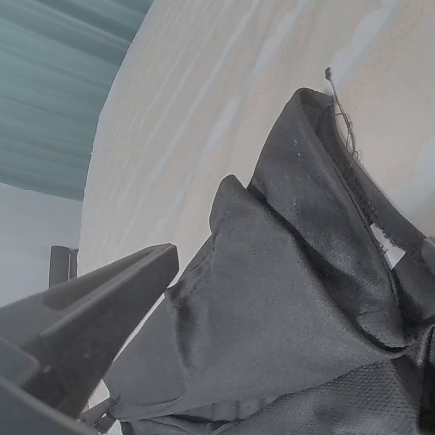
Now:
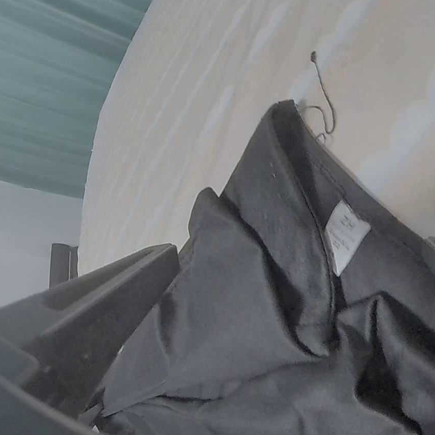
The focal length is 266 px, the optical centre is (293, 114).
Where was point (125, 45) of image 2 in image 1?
[125, 48]
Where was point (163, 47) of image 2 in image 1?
[163, 52]
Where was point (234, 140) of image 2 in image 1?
[240, 158]
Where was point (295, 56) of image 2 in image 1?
[307, 71]
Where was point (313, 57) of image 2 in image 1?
[327, 73]
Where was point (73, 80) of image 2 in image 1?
[73, 82]
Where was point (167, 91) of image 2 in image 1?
[168, 99]
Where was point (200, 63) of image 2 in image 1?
[202, 72]
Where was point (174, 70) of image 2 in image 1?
[175, 77]
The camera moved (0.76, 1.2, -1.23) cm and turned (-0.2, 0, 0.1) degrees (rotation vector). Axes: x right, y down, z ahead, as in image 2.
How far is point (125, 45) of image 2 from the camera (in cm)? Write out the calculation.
Same point in image 1: (125, 48)
Lens distortion: too large to triangulate
Estimated depth ≈ 142.2 cm
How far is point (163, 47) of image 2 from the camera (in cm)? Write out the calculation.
Same point in image 1: (163, 52)
Lens distortion: too large to triangulate
Estimated depth ≈ 50.6 cm
